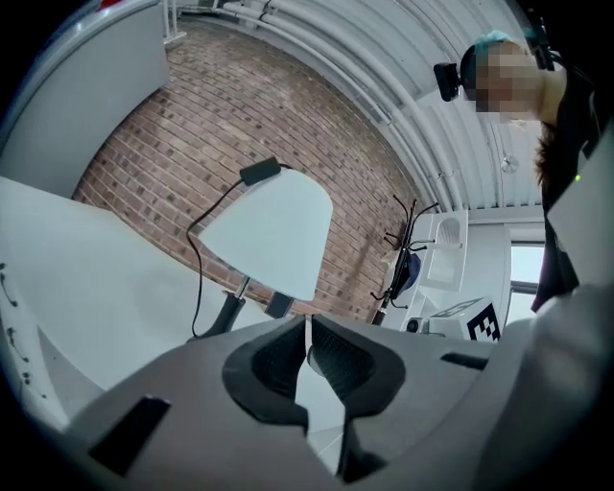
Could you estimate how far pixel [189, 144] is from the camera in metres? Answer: 0.517
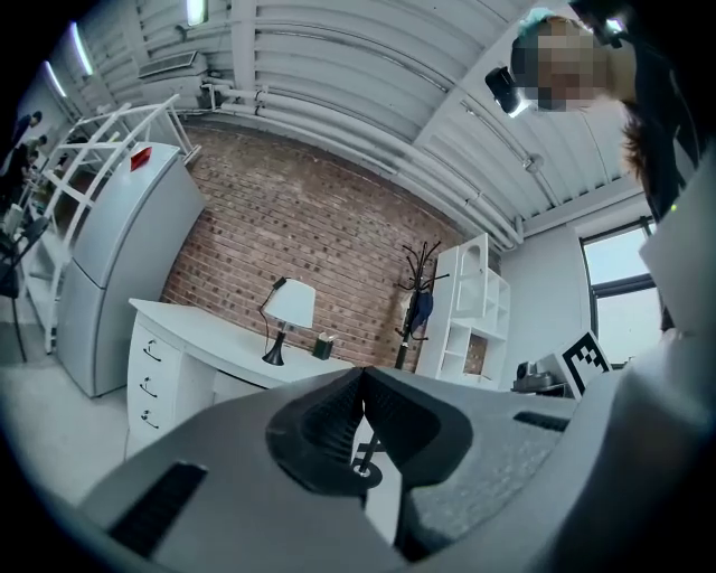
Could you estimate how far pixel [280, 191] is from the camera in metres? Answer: 1.252
